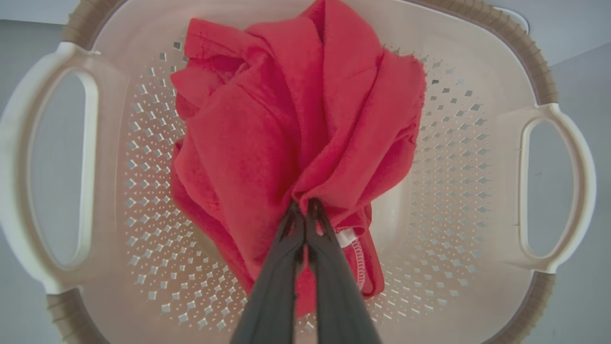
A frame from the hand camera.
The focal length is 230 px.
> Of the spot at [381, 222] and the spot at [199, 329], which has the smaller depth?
spot at [199, 329]
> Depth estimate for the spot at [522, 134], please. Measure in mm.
141
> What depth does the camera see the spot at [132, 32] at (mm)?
134
